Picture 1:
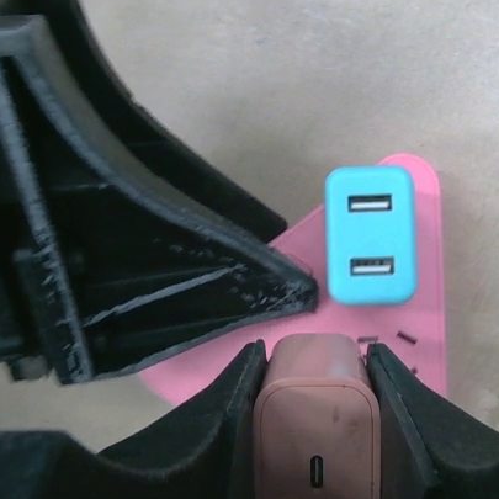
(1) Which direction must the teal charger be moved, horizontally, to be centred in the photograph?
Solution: left
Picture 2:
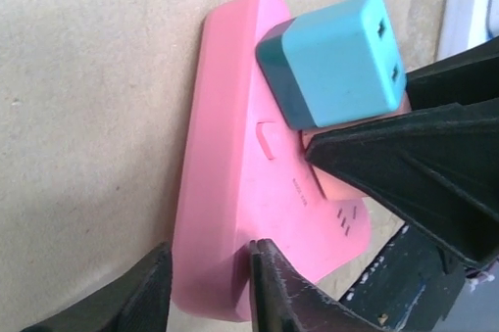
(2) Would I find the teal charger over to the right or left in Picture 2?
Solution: right
